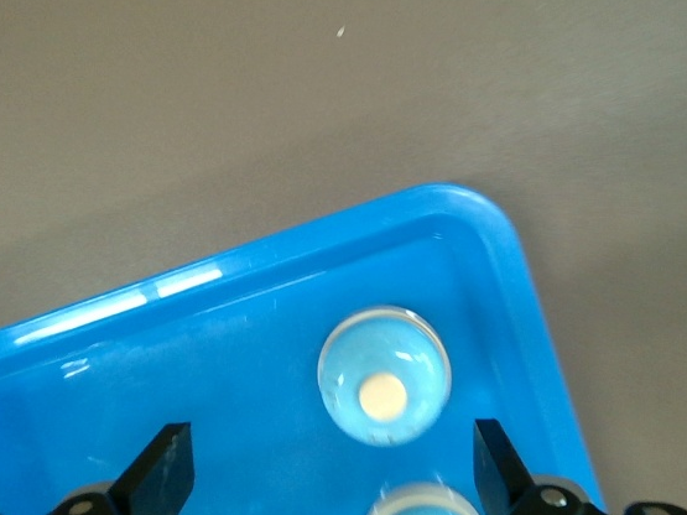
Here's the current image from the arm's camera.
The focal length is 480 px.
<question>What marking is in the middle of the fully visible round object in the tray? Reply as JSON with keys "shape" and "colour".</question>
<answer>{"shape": "circle", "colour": "cream"}</answer>
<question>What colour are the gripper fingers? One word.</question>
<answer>Black</answer>
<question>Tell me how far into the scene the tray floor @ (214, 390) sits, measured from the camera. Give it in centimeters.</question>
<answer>The depth is 25.7 centimetres.</answer>
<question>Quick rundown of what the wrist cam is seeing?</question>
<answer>A shiny blue tray sits on a plain surface, with one corner pointing toward the top right. A round translucent object is inside it, and part of a second round object shows at the bottom edge. Two gripper fingers reach in from the bottom of the frame.</answer>
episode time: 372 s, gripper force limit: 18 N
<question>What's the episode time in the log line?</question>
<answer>372 s</answer>
